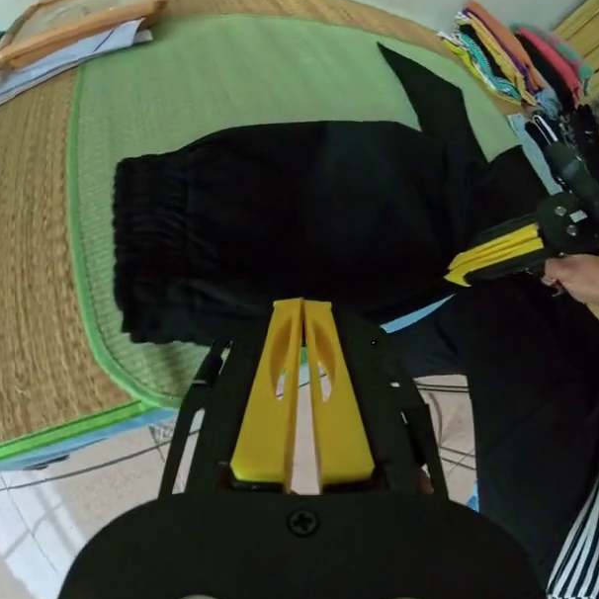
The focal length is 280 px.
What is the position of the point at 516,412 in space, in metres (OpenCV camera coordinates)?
(0.292, 0.148, 0.284)

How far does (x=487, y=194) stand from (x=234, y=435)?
601 millimetres

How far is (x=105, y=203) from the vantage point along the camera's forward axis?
0.256 metres

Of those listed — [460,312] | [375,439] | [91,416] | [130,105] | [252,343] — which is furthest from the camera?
[460,312]

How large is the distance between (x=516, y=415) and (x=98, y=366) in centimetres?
49.6

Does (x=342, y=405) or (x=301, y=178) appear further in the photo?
(x=301, y=178)

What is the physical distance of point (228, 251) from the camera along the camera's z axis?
24.2cm

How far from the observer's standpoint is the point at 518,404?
0.286m

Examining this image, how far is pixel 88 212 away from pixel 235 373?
0.294 metres

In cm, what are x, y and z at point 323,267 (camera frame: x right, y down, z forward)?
(2.6, -3.4, 29.4)

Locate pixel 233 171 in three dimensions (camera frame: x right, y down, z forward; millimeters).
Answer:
(-65, -127, 255)

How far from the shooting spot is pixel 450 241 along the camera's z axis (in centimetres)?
37.3

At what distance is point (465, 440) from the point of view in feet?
2.967

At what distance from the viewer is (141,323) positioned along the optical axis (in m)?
0.204

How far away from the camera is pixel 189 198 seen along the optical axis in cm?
22.4

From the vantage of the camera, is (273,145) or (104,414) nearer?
(104,414)

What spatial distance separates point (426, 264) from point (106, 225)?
38.2cm

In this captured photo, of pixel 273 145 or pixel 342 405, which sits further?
pixel 273 145

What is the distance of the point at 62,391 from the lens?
0.652 feet

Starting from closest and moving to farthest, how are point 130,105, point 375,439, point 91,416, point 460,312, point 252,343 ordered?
point 375,439 → point 252,343 → point 91,416 → point 130,105 → point 460,312

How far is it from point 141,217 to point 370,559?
0.248 meters

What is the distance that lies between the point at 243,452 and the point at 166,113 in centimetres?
42.0

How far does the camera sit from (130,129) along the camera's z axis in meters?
0.287
